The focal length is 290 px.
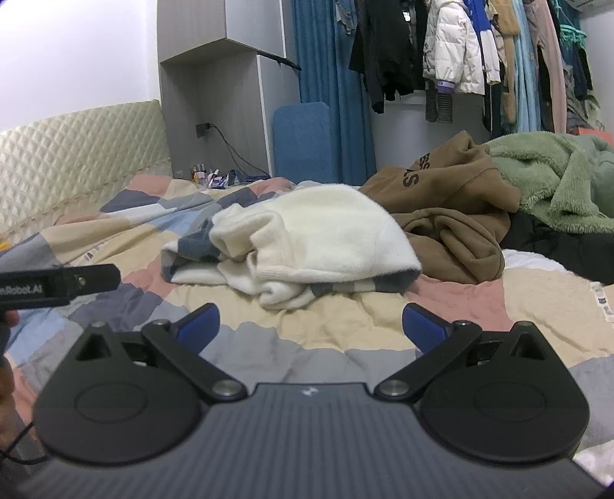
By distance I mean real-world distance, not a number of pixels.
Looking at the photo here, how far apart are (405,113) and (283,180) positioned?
74.04 inches

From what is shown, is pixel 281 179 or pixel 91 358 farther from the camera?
pixel 281 179

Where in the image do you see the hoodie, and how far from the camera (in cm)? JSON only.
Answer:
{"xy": [445, 191], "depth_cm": 53.0}

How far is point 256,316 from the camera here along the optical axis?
0.402 meters

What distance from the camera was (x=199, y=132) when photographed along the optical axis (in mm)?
1877

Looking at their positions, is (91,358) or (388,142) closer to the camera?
(91,358)

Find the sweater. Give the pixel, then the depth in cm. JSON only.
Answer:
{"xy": [326, 234], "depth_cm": 46.7}

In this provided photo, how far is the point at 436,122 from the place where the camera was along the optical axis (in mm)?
2270

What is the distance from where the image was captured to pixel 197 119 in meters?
1.845

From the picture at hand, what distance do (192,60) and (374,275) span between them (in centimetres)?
194.3

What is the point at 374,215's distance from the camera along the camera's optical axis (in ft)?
1.528

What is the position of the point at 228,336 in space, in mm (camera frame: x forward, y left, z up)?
(364, 115, -133)

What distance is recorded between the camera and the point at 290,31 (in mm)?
2074

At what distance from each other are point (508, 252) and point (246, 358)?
50.2cm

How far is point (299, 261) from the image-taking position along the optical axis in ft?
1.439

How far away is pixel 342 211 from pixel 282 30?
2.230 meters

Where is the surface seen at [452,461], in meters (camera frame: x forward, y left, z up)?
(0.033, -0.024, -0.038)

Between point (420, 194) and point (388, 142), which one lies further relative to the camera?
point (388, 142)

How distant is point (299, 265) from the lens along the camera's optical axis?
0.433 m
